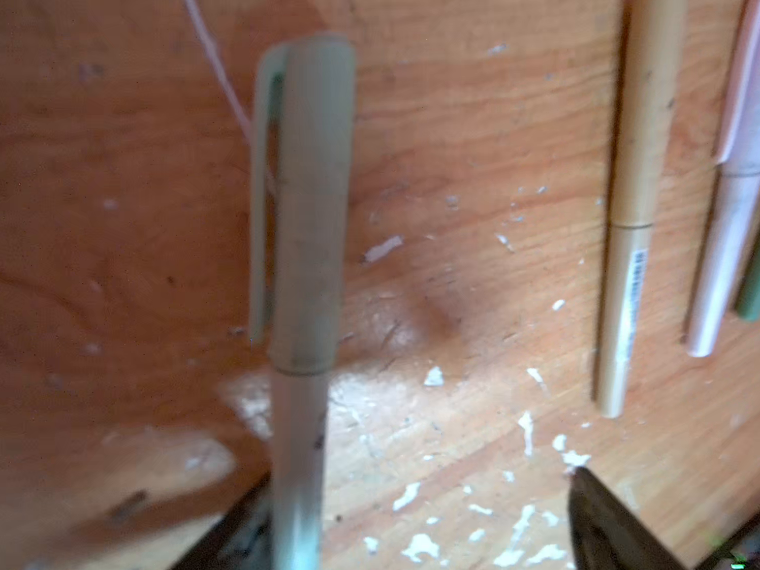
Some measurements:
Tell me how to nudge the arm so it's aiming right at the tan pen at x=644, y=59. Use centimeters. Right by 6.1 cm / up by 9.9 cm
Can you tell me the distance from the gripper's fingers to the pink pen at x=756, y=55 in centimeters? 16.6 cm
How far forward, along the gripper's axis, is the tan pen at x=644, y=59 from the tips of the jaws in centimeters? 4.5 cm
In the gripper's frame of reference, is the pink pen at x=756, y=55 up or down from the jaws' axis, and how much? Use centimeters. Up by 10.2 cm
